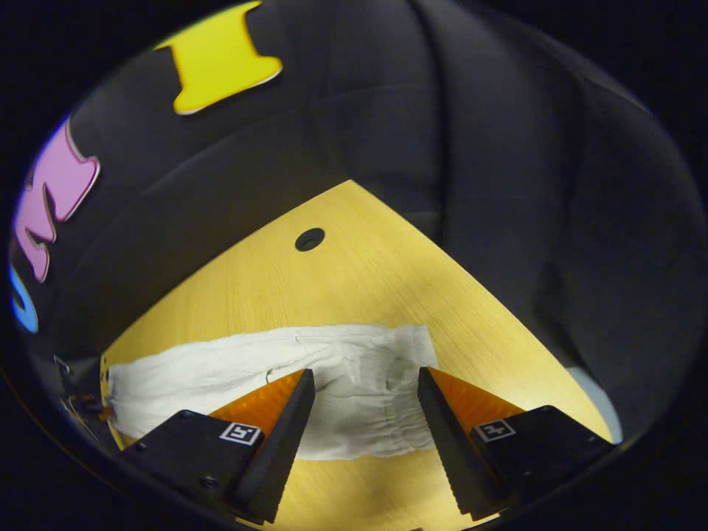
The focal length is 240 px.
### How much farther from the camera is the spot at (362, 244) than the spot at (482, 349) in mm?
My estimate is 143 mm.

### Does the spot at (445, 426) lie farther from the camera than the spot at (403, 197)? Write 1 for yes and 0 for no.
0

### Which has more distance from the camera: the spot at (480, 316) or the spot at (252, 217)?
The spot at (252, 217) is further.

